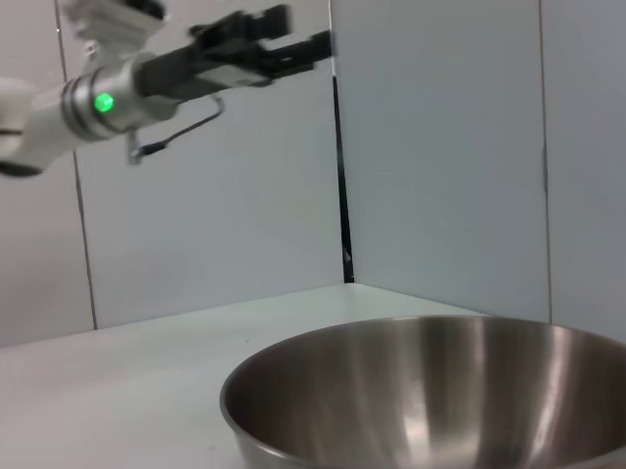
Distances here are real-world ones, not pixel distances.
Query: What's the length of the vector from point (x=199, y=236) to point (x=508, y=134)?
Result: 46.0 cm
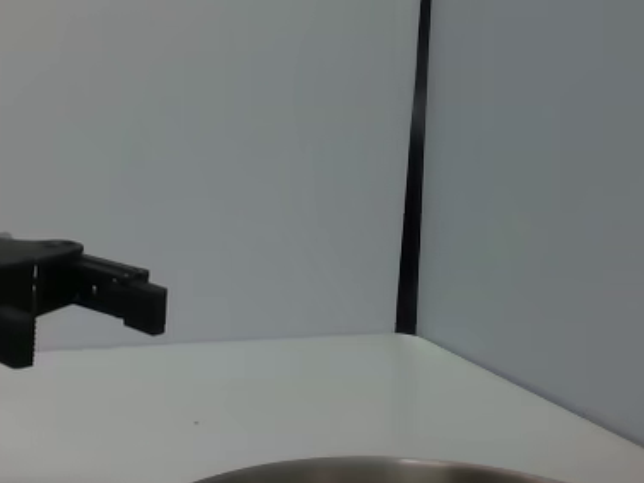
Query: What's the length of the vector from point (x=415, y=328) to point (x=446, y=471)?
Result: 61.4 cm
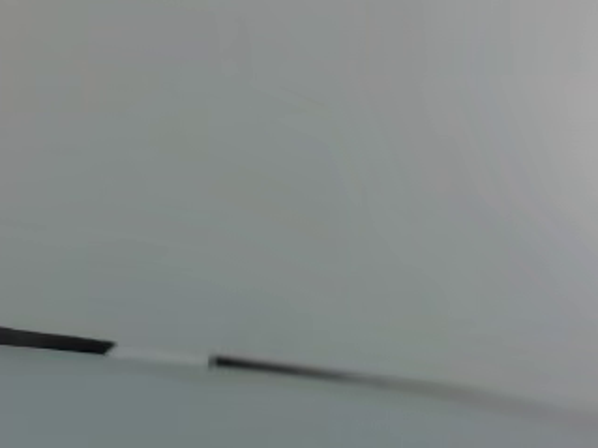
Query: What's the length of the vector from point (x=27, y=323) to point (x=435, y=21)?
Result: 36.4 cm
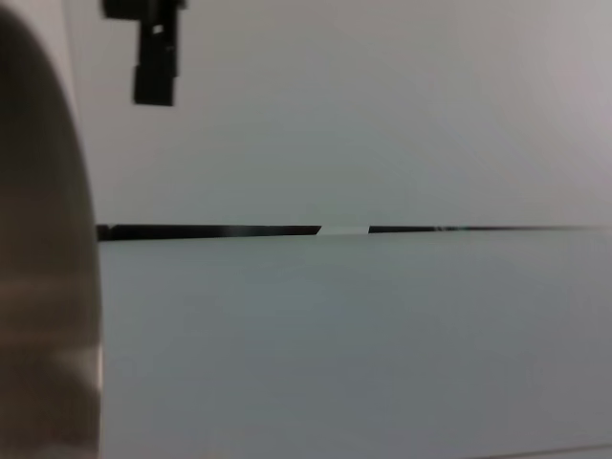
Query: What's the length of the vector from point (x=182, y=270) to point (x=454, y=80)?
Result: 44.4 cm
